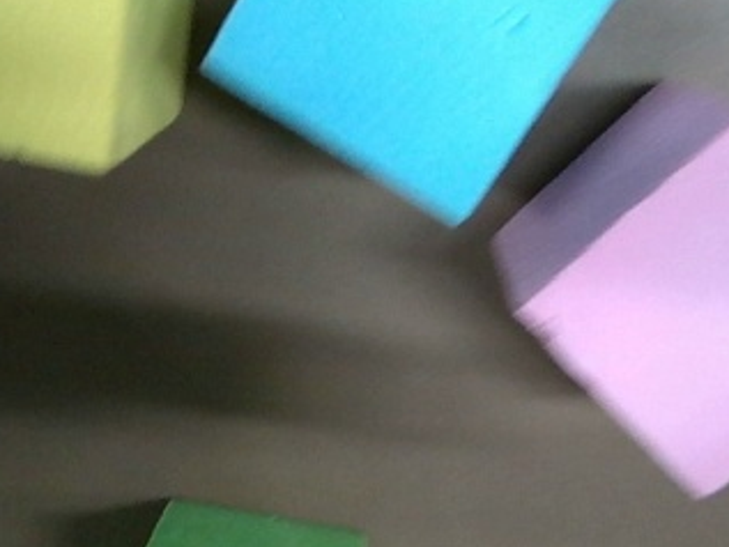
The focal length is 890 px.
Prompt: How much is the distance from point (571, 95) to point (403, 194)? Measure in centimeters.
Response: roughly 5.1 centimeters

Prompt: How much is the distance from point (465, 187) to point (511, 230)? Measure in centimeters.
Response: roughly 6.0 centimeters

Prompt: How much is the distance from point (279, 375) to point (608, 240)? Measure in centimeters.
Response: roughly 11.2 centimeters

